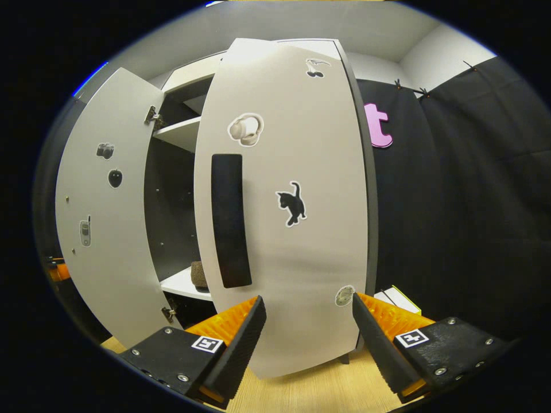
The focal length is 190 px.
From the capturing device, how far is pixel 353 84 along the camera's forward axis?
27.5cm

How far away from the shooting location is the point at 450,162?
0.608m

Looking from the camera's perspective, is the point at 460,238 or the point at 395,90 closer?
the point at 460,238

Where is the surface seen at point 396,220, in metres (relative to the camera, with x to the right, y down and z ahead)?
(0.551, 0.072, 0.703)

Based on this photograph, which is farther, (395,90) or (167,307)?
(395,90)

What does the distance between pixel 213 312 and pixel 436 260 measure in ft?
3.507

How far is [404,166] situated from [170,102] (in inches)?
40.10

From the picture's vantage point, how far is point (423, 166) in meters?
0.689

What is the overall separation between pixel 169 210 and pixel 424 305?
4.209 feet

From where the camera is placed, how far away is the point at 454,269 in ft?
1.814

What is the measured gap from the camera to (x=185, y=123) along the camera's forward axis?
38.3 cm

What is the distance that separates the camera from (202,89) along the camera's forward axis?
419mm

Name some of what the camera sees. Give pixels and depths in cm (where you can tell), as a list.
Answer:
- low white shelf (182,284): 40.5 cm
- shoe cabinet (182,129): 40.2 cm
- long dark handle (229,221)
- cat sticker (291,203)

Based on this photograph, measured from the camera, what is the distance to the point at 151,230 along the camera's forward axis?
40.1 centimetres

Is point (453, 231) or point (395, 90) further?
point (395, 90)

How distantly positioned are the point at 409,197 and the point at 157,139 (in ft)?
3.373

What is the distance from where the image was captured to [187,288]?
0.384m

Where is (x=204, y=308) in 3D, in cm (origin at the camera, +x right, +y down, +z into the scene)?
(-28.1, 41.8, 54.5)
